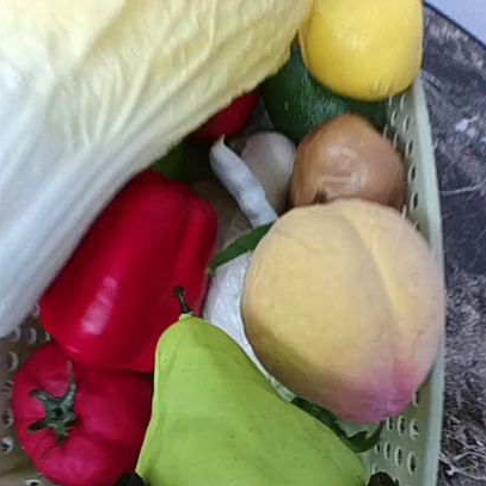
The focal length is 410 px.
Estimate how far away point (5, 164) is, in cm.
10.0
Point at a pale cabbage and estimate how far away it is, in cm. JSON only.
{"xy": [86, 155], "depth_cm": 11.0}
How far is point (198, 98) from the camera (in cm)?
12.2
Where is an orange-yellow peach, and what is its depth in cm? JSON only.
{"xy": [343, 311], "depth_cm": 11.8}
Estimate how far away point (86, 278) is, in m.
0.156
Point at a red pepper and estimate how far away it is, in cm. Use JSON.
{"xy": [128, 281], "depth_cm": 15.5}
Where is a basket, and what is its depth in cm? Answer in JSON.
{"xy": [420, 442], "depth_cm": 15.0}
